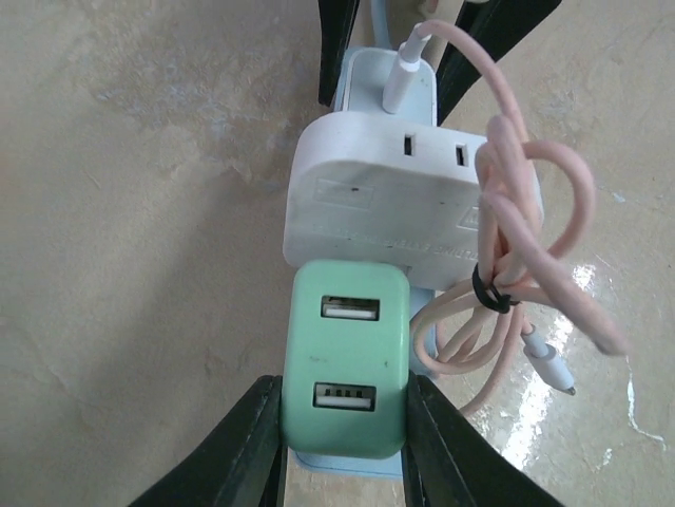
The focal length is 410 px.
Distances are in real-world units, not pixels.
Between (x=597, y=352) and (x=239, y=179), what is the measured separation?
0.182 meters

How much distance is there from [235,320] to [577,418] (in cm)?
15.2

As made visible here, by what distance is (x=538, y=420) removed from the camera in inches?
6.83

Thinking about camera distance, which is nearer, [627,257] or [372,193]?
[372,193]

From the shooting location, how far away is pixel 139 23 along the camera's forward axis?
0.702 ft

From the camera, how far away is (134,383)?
163 mm

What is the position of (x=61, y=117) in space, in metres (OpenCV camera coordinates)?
(-0.132, -0.065, 0.194)

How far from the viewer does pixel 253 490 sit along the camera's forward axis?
65 mm

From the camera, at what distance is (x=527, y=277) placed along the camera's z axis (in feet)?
0.254

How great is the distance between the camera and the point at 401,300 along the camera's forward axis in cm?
8.8

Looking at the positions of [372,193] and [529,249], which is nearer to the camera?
[529,249]

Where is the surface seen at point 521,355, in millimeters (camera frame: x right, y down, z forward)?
(81, 44, 181)

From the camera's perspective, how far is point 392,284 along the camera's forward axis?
0.089m

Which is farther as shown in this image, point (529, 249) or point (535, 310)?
point (535, 310)

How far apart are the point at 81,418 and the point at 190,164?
11.6cm

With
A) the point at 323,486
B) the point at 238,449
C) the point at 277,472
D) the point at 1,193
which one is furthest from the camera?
the point at 1,193

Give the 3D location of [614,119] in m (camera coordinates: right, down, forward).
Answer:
(0.151, -0.074, 0.224)

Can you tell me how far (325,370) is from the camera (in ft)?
0.270

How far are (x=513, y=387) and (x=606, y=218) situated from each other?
10.0 centimetres

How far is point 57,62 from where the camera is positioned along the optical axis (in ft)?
0.665

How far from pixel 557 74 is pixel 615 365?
0.519 ft

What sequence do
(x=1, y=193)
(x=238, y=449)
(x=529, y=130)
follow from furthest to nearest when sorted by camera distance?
(x=529, y=130) > (x=1, y=193) > (x=238, y=449)

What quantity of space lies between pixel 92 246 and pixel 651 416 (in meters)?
0.255
